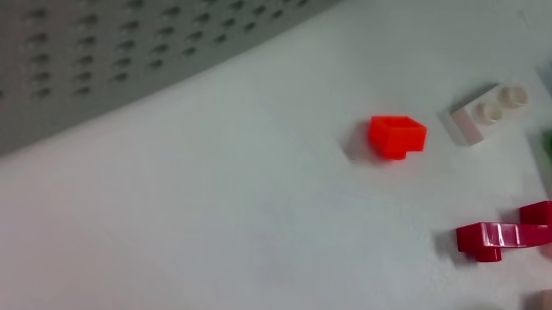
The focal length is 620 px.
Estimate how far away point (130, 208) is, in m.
0.195
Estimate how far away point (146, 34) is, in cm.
14.7
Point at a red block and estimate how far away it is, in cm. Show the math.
Location: (393, 135)
Edge pixels: (368, 137), (425, 137)
Size in pixels = 425 - 368 = 57 px
True size ≈ 2.1 cm
Depth = focal length × true size / size in pixels = 620 × 2.1 / 57 = 22.8 cm
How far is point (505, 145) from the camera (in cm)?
25.8
